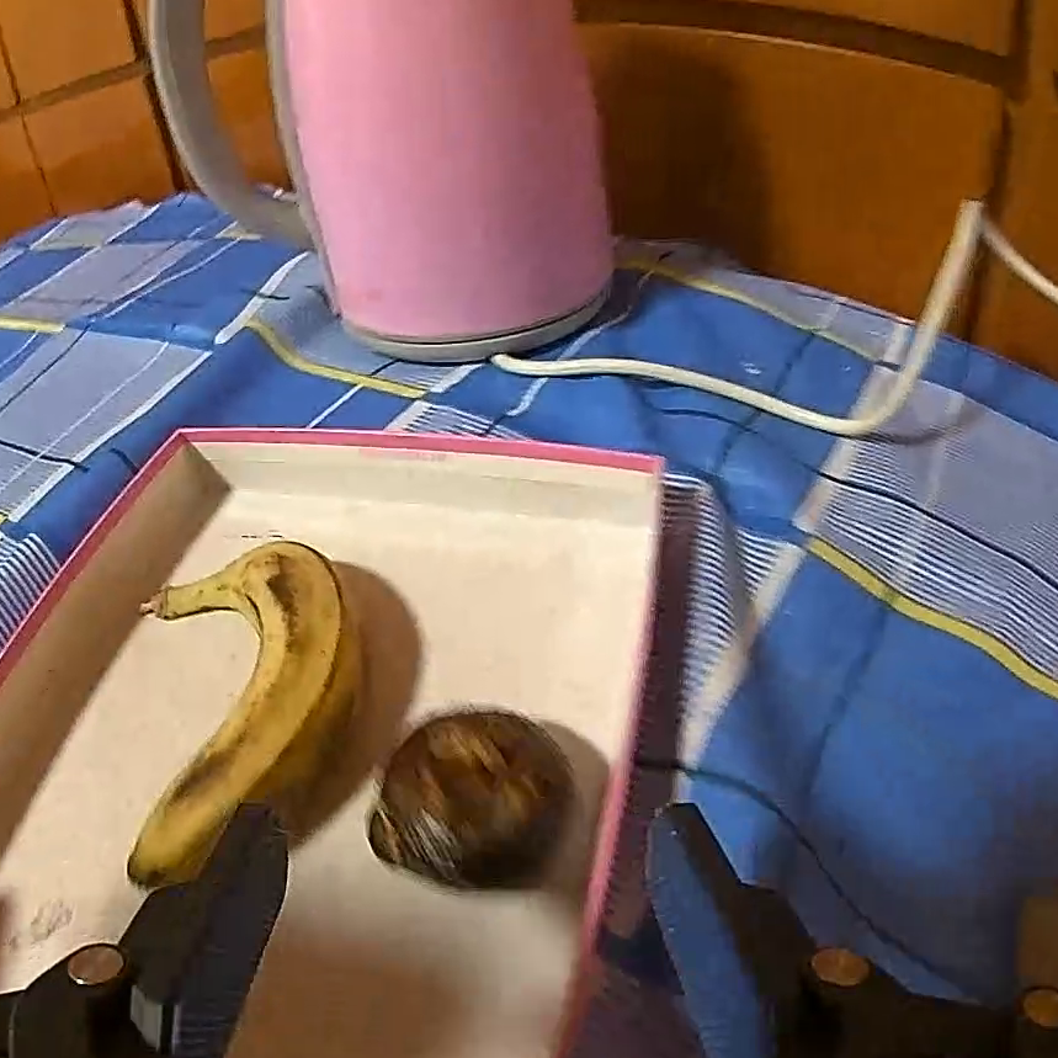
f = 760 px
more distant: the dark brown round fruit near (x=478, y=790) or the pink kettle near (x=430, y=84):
pink kettle
